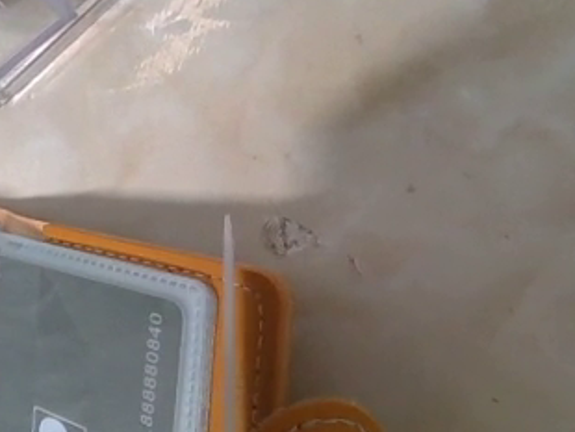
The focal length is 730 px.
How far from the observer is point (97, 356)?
0.13 metres

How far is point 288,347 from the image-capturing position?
122 millimetres

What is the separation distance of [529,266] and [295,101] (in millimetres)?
47

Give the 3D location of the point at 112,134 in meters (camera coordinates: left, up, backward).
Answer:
(0.035, 0.016, -0.145)

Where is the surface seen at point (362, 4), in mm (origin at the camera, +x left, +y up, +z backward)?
(-12, 35, -122)

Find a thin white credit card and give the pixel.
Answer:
[229, 327]

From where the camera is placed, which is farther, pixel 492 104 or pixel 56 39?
pixel 56 39

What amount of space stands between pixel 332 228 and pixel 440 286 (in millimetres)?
20

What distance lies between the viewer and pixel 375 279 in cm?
12.3

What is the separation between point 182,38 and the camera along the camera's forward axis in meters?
0.14

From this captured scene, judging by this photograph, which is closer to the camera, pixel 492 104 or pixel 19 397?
pixel 492 104

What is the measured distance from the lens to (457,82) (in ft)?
0.38

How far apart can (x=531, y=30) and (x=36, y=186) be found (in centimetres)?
10.3

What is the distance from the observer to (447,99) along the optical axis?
4.58 inches

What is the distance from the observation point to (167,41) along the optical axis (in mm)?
139

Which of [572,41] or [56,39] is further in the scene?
[56,39]

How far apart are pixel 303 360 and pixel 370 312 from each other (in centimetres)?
1.5

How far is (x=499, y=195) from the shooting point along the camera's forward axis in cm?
11.4
